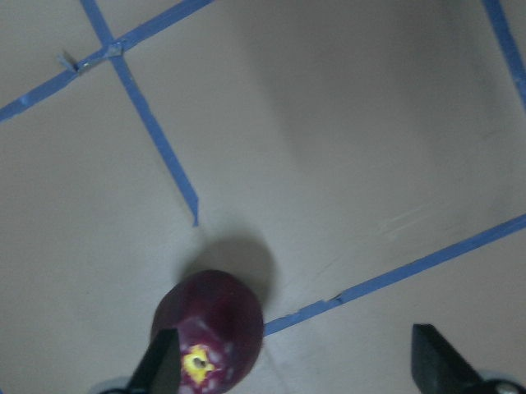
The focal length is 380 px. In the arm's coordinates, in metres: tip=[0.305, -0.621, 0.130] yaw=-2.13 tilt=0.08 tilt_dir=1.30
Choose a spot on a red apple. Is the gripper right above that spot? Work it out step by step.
Red apple: pixel (214, 312)
Where the gripper would land: (294, 250)
Gap right in the image: about -0.049 m
Gap up in the image: about -0.021 m
Image right, in the arm's axes = (cos(yaw), sin(yaw)) = (cos(-2.13), sin(-2.13)) = (-0.531, -0.848)
Image up, in the arm's axes = (-sin(yaw), cos(yaw)) = (0.848, -0.531)
Move = gap right * image right + gap up * image up = -0.049 * (-0.531, -0.848) + (-0.021) * (0.848, -0.531) = (0.008, 0.053) m
New position = tip + move = (0.305, -0.621) + (0.008, 0.053) = (0.313, -0.568) m
Distance to move = sqrt(0.008^2 + 0.053^2) = 0.054 m
Lined up (within 0.02 m)? 0.054 >= 0.02, so no
